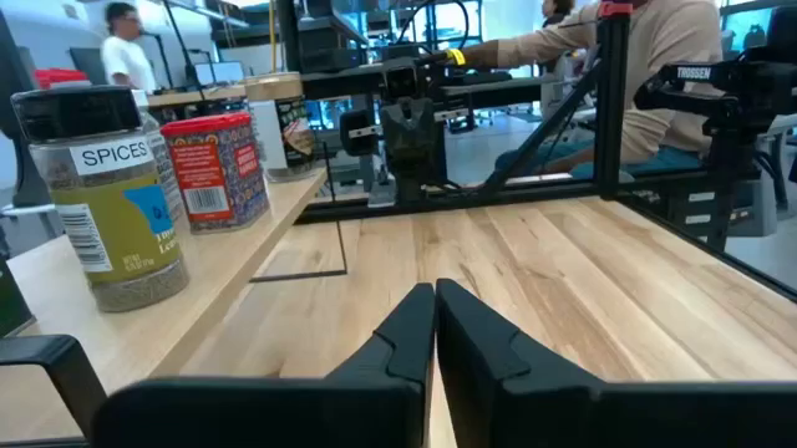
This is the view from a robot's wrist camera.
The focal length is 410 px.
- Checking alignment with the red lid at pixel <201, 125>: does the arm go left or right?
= left
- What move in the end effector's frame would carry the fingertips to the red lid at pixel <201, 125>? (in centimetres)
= left by 15.2 / up by 2.7 / forward by 19.3
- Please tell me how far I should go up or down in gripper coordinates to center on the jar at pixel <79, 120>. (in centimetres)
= up by 4.0
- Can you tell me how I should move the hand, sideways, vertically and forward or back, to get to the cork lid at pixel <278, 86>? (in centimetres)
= left by 14.4 / up by 5.1 / forward by 36.1
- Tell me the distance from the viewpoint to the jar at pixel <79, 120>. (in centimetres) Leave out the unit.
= 18.2
